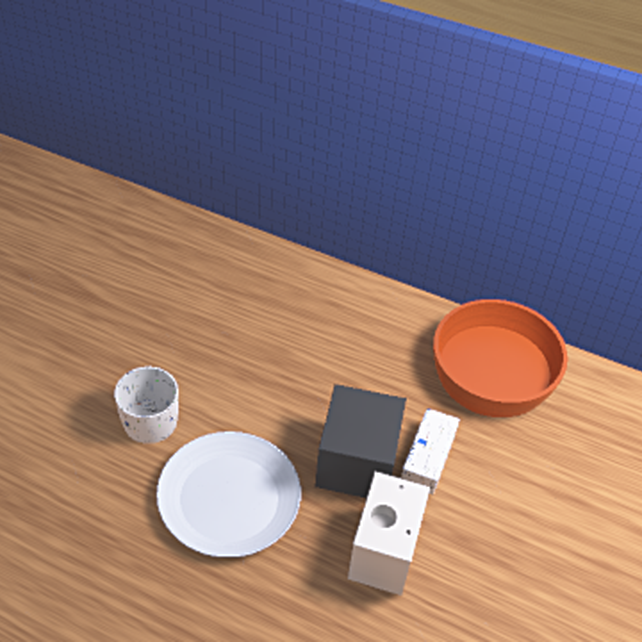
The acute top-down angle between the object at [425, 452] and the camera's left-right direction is 69 degrees.
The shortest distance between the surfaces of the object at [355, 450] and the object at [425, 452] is 1.0 cm.
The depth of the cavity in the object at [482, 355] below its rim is 3.4 cm.
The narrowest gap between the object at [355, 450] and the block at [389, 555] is 1.0 cm.
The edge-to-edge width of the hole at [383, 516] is 2.5 cm.
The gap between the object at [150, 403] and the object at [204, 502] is 2.6 cm.
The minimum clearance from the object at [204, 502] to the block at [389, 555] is 6.6 cm.
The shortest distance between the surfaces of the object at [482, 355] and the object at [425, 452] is 2.9 cm.
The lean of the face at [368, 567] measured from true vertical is 0 degrees.
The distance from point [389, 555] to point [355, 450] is 11.4 cm.
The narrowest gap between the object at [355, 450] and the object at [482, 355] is 7.3 cm.
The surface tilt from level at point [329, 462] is 90 degrees.
